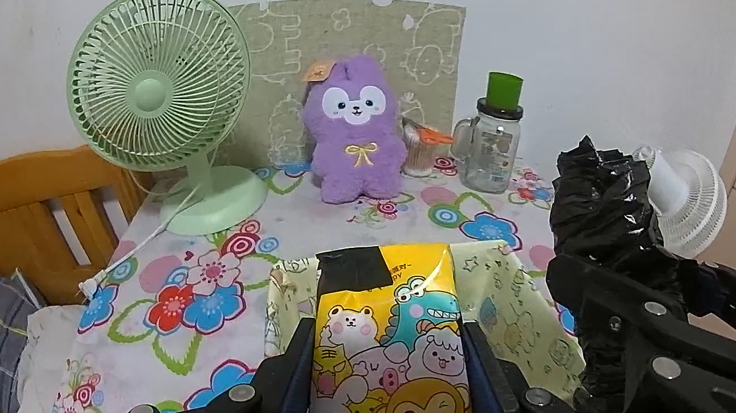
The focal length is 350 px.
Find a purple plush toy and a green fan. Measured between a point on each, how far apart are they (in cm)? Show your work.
Purple plush toy: at (353, 142), depth ≈ 46.1 cm
Green fan: at (160, 96), depth ≈ 27.0 cm
Difference in the image plane ≈ 17.7 cm
Depth difference = 46.1 - 27.0 = 19.1 cm
Straight-line distance = √(difference in the image plane² + depth difference²) = √(17.7² + 19.1²) = 26.0 cm
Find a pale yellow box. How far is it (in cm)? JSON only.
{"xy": [518, 312], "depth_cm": 25.7}
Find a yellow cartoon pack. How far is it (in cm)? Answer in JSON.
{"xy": [390, 352], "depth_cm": 9.9}
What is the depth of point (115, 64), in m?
0.237
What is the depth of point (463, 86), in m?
0.561
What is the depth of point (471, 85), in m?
0.561
